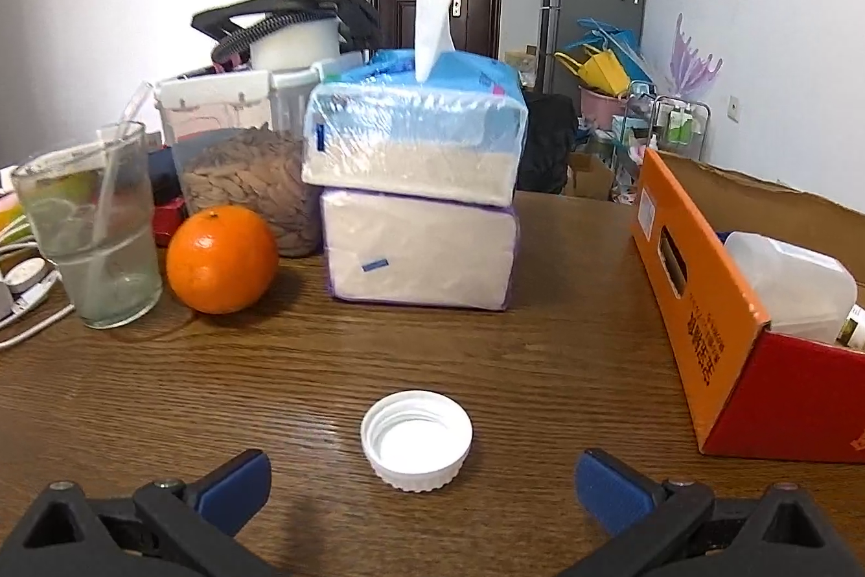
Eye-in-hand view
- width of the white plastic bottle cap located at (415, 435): 4.0 cm
